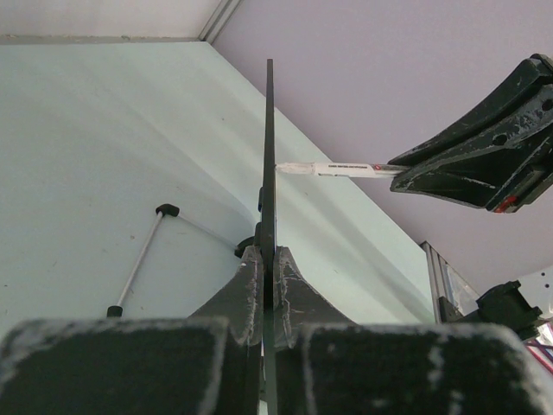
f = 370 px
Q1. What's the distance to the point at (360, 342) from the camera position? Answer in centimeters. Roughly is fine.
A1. 3

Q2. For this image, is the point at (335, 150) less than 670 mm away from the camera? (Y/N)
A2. N

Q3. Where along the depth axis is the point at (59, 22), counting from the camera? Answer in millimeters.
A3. 491

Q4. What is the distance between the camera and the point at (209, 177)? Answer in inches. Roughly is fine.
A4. 20

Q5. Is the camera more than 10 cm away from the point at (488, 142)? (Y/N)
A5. Y

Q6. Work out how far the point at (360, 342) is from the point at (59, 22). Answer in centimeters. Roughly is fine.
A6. 60

